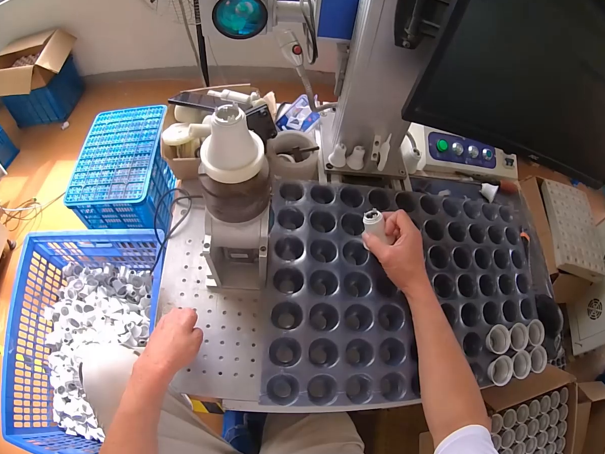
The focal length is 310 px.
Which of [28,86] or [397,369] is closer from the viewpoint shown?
[397,369]

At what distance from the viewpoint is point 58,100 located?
161.5 centimetres

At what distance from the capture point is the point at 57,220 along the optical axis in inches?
54.21

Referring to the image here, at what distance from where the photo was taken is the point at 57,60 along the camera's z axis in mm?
1396

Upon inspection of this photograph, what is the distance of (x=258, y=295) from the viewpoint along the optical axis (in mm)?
499

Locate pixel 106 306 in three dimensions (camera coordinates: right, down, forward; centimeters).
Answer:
(-75.4, 31.7, 100.7)

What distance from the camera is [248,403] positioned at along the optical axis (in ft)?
1.430

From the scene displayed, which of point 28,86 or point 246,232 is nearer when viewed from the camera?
point 246,232

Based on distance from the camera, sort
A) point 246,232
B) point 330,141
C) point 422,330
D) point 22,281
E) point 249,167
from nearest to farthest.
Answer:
point 249,167
point 246,232
point 422,330
point 330,141
point 22,281

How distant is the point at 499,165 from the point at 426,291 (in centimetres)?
51.2

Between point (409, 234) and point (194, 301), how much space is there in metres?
0.352

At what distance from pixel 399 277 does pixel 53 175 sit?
216.5cm

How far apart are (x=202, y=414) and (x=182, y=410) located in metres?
0.829

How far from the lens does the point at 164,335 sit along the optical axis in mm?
346

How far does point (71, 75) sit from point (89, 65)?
0.161 metres

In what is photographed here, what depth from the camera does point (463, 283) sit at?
1.651 ft

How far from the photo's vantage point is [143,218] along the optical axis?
3.952ft

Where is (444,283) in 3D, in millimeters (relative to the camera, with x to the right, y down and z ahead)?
(249, 98, 496)

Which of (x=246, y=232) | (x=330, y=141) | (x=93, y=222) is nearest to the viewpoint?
(x=246, y=232)

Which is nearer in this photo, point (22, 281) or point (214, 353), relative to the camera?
point (214, 353)

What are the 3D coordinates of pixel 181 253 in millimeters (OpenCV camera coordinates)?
(-209, 47, 509)

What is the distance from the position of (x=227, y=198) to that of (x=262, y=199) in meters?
0.040

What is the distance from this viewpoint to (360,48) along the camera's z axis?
1.301ft
